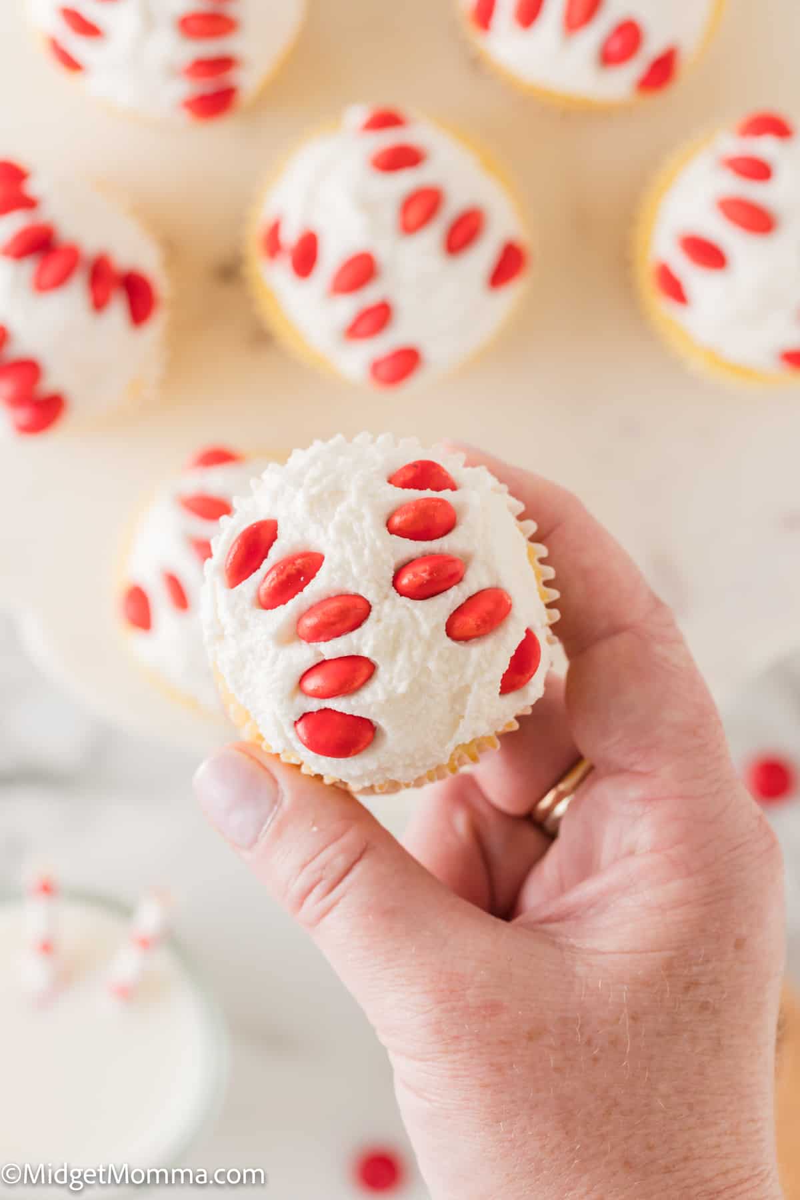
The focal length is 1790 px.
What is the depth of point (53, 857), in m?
0.511
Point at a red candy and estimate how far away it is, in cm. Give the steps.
Pixel: (335, 733)
Endpoints: (295, 729), (373, 737)
Span in pixels = √((373 − 295)² + (737 − 729)²) = 78 px
Actual span ≈ 1.4 cm
Distance from the camera = focal length × actual span / span in pixels = 1790 × 1.4 / 78 = 32.1 cm
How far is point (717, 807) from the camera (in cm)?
34.6
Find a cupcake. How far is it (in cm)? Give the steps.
Pixel: (378, 613)
Endpoints: (275, 465), (474, 760)
Span in pixels = √((474 − 275)² + (760 − 465)²) = 356 px
Actual span ≈ 6.4 cm
Distance from the camera = focal length × actual span / span in pixels = 1790 × 6.4 / 356 = 32.2 cm
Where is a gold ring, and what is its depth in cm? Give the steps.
Pixel: (561, 798)
Endpoints: (540, 827), (587, 759)
Span in pixels = √((587 − 540)² + (827 − 759)²) = 83 px
Actual span ≈ 1.8 cm
Distance from the camera = focal length × actual span / span in pixels = 1790 × 1.8 / 83 = 38.8 cm
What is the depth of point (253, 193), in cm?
47.5
